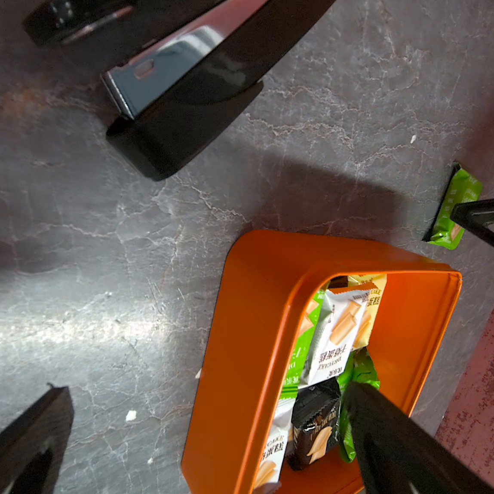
Moving your eyes downward from the top of the picture, which do you hit first: the black stapler or the green packet near column 464, row 191?
=> The black stapler
Which of the black stapler or the green packet near column 464, row 191 could be slid right, as the camera sees it, without getting any closer to the other?
=> The green packet
Should a rope on the green packet near column 464, row 191 be pulled rightwards to centre it in the frame?
=> No
Picture a shutter sliding up over the image from the bottom. Which gets covered first: the white packet near column 343, row 306 or the black stapler?
=> The white packet
If the white packet near column 343, row 306 is tapped gently on its right side as the camera sees it, so it shifts a bit, are the black stapler and the white packet near column 343, row 306 further apart or closer together afterwards?
=> Closer together
If this image were split down the middle into two tiles, which tile would lack the white packet near column 343, row 306, right or left?
=> Left
